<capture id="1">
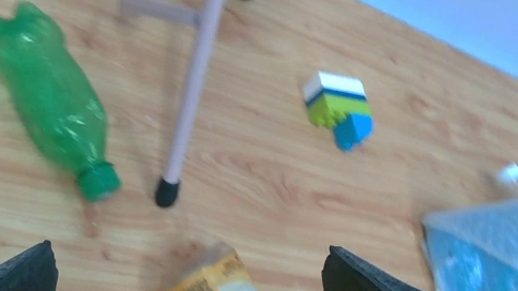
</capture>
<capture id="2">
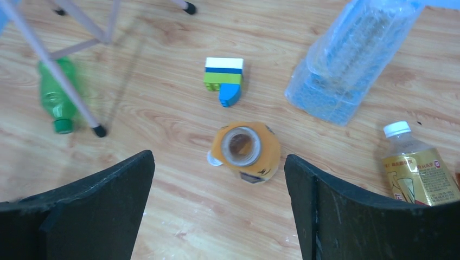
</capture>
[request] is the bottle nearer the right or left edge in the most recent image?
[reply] right
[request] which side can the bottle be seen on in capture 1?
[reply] left
